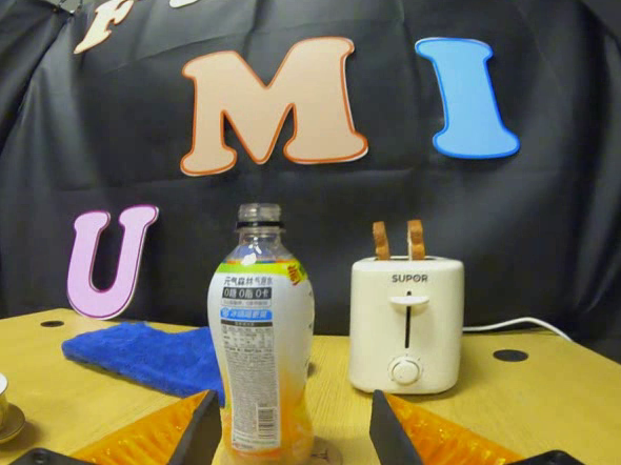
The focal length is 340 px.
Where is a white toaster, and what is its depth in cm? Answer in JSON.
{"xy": [403, 289], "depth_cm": 32.9}
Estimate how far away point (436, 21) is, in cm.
52.3
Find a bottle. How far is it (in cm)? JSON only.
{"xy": [258, 302], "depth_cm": 16.9}
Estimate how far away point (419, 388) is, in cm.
32.4
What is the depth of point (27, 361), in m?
0.364
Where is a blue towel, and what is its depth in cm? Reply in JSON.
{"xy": [164, 360], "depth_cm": 38.2}
